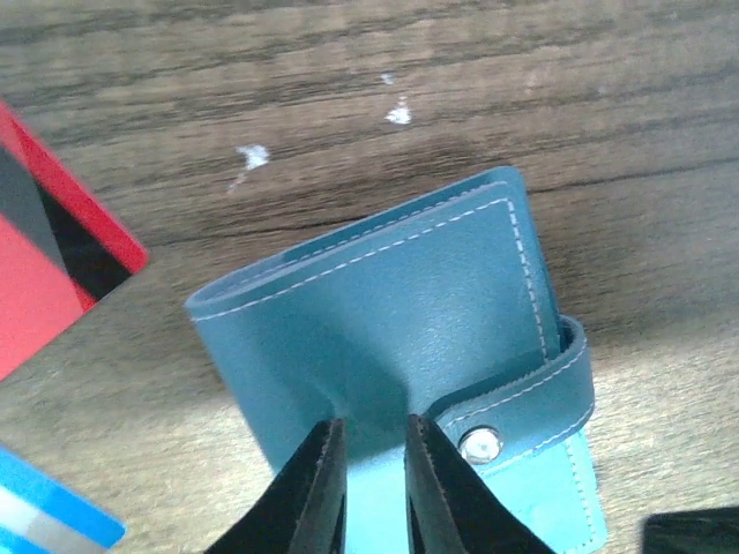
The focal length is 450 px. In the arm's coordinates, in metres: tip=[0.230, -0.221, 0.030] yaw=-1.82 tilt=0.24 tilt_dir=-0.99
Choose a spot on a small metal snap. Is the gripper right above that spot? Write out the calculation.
Small metal snap: at (480, 444)
Spot straight below the gripper: (374, 437)
Gap right in the image ≈ 0.023 m
Gap up in the image ≈ -0.002 m
Image right, in the arm's axes = (cos(yaw), sin(yaw)) = (cos(-1.82), sin(-1.82)) = (-0.247, -0.969)
Image up, in the arm's axes = (-sin(yaw), cos(yaw)) = (0.969, -0.247)
Move = gap right · image right + gap up · image up = 0.023 · (-0.247, -0.969) + (-0.002) · (0.969, -0.247) = (-0.008, -0.022) m
New position = tip + move = (0.230, -0.221) + (-0.008, -0.022) = (0.222, -0.243) m
Distance to move = √((-0.008)² + (-0.022)²) = 0.023 m
Lined up (within 0.02 m)? 0.023 ≥ 0.02, so no
